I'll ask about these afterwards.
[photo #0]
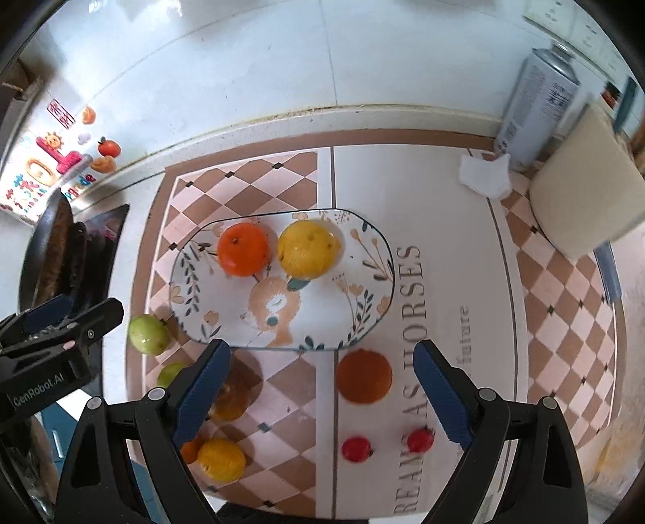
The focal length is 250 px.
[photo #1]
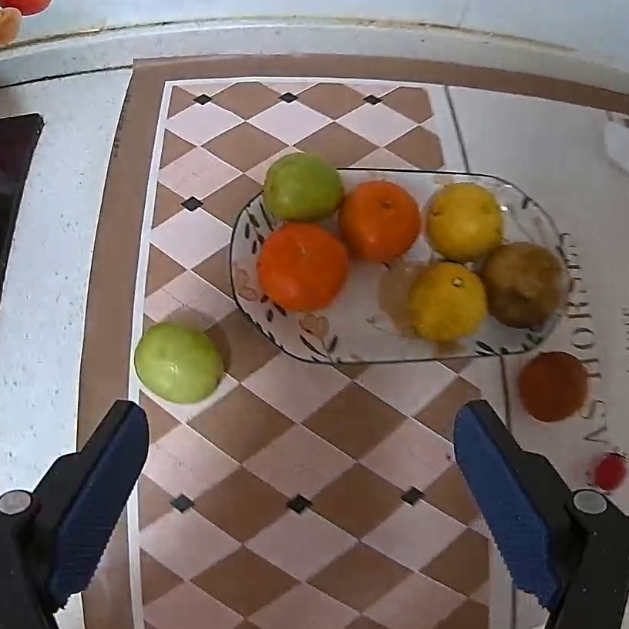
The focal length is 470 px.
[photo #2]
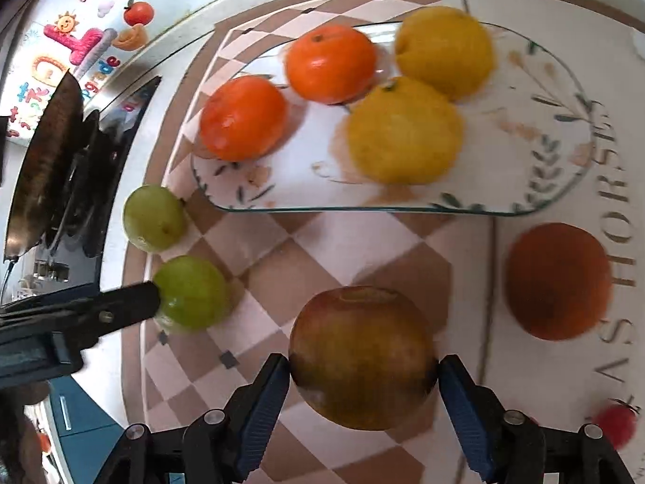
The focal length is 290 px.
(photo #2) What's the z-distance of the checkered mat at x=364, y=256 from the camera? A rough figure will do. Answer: approximately 17 centimetres
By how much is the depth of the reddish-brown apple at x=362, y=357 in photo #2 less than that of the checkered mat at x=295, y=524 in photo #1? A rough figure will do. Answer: 21 centimetres
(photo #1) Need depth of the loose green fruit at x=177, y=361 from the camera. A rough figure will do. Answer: approximately 29 centimetres
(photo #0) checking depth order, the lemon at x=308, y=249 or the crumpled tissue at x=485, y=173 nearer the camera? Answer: the lemon
